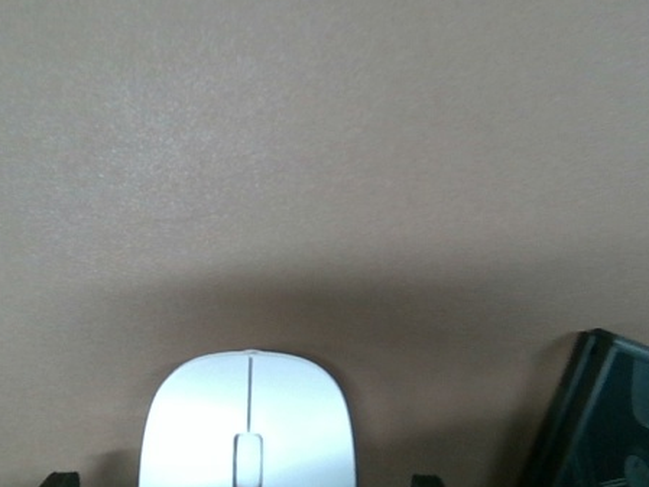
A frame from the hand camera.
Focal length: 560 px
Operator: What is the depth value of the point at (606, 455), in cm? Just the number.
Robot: 16.0
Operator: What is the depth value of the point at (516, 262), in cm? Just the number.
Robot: 17.1
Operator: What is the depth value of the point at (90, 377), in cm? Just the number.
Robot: 15.8
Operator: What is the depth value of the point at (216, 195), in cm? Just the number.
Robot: 16.1
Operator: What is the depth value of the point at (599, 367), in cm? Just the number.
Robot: 16.3
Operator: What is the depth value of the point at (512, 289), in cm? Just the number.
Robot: 17.1
